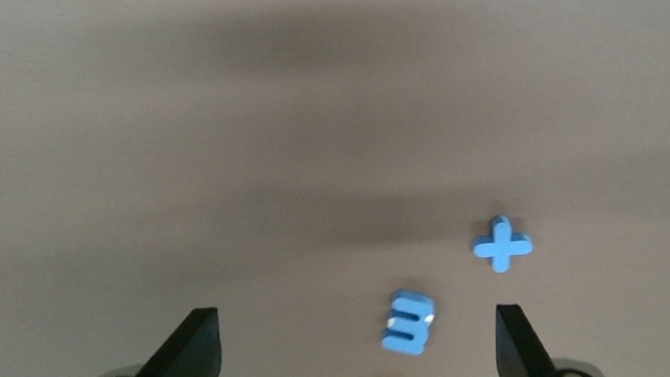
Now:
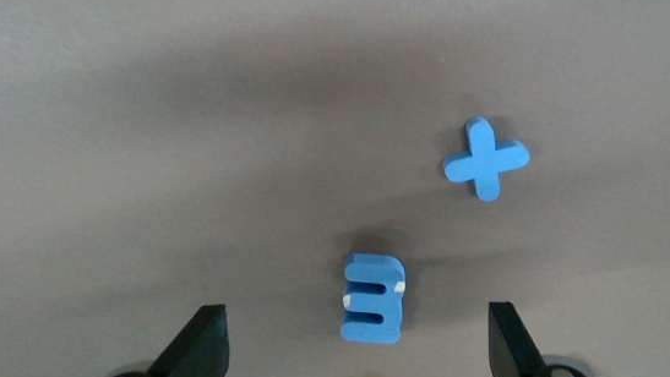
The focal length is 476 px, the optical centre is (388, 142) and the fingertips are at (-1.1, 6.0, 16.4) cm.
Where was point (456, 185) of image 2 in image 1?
[479, 258]
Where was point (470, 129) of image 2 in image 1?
[496, 225]
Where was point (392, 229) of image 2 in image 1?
[430, 279]
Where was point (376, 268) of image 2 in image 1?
[416, 304]
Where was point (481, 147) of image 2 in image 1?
[501, 237]
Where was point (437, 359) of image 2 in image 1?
[447, 369]
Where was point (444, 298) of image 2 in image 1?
[459, 329]
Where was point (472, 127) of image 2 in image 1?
[497, 224]
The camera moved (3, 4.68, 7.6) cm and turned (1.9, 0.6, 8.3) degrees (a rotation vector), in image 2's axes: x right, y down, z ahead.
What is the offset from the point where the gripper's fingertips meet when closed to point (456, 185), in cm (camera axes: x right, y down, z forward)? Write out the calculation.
Match in image 1: (479, 258)
Lens distortion: small
Without the rotation = (479, 258) rotated by (-1.9, -0.6, -8.3) degrees = (492, 260)
Disparity in y = 260 − 185 = 75 px
Pixels from centre = 260 − 142 = 118 px
Depth = (focal length × move down − pixels from centre × move ahead) ÷ disparity = (476 × 4.68 − 118 × 7.6) ÷ 75 = (2227.68 − 896.8) ÷ 75 = 1330.88 ÷ 75 = 17.7 cm
Right of the camera = (x − centre x) × depth ÷ focal length = (456 − 388) × 17.7 ÷ 476 = 2.5 cm
Down from the camera = (y − centre y) × depth ÷ focal length = (185 − 142) × 17.7 ÷ 476 = 1.6 cm
Offset = (right, down, depth) − fingertips = (2.5, 1.6, 17.7) − (-1.1, 6.0, 16.4) = (3.6, -4.4, 1.3) cm
Between the fingers? no
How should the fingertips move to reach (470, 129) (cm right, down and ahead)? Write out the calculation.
Match in image 1: (496, 225)
Lens distortion: small
Without the rotation = (496, 225) rotated by (-1.9, -0.6, -8.3) degrees = (503, 225)
Disparity in y = 225 − 129 = 96 px
Pixels from centre = 225 − 142 = 83 px
Depth = (focal length × move down − pixels from centre × move ahead) ÷ disparity = (476 × 4.68 − 83 × 7.6) ÷ 96 = (2227.68 − 630.8) ÷ 96 = 1596.88 ÷ 96 = 16.6 cm
Right of the camera = (x − centre x) × depth ÷ focal length = (470 − 388) × 16.6 ÷ 476 = 2.9 cm
Down from the camera = (y − centre y) × depth ÷ focal length = (129 − 142) × 16.6 ÷ 476 = -0.5 cm
Offset = (right, down, depth) − fingertips = (2.9, -0.5, 16.6) − (-1.1, 6.0, 16.4) = (4.0, -6.5, 0.2) cm
Between the fingers? no
